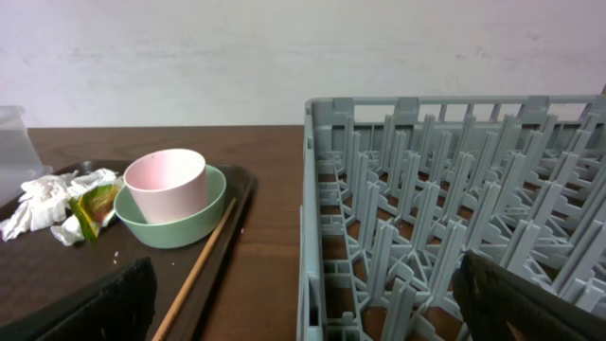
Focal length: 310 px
<question>Would the chopstick at (175,307) be cut away before the middle if you cropped the photo bit by bit from its right side?</question>
<answer>no</answer>
<question>Of the right or left border of the picture, which does the cup at (165,176) sit nearer to?</question>
<answer>left</answer>
<question>In image coordinates where y increases downward, which object has the smaller y value: the cup at (165,176) or the chopstick at (175,307)?</question>
<answer>the cup</answer>
